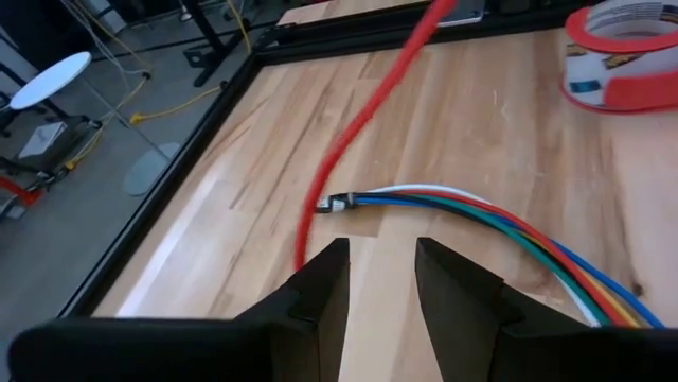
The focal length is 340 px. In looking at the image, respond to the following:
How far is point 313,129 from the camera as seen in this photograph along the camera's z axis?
0.407 metres

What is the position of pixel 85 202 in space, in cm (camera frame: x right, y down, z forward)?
(-165.0, 5.0, 218.3)

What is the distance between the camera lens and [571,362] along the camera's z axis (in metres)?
0.040

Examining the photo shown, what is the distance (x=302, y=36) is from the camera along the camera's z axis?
21.20 inches

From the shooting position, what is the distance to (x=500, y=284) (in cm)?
7.1

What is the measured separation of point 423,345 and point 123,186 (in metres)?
2.383

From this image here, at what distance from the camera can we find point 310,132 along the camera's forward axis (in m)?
0.406

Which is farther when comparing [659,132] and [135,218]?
[135,218]

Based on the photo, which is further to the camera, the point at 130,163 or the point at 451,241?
the point at 130,163

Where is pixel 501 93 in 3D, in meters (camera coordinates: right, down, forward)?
(0.157, -0.099, 0.337)

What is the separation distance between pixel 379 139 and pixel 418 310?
0.182 m

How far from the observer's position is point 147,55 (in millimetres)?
3544

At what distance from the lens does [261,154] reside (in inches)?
16.22

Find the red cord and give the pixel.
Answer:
(350, 139)

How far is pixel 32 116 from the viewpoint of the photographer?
3304 millimetres

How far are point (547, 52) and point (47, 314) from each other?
7.297 feet

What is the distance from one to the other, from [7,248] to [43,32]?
8.725ft

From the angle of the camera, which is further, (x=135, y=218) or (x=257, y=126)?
(x=257, y=126)
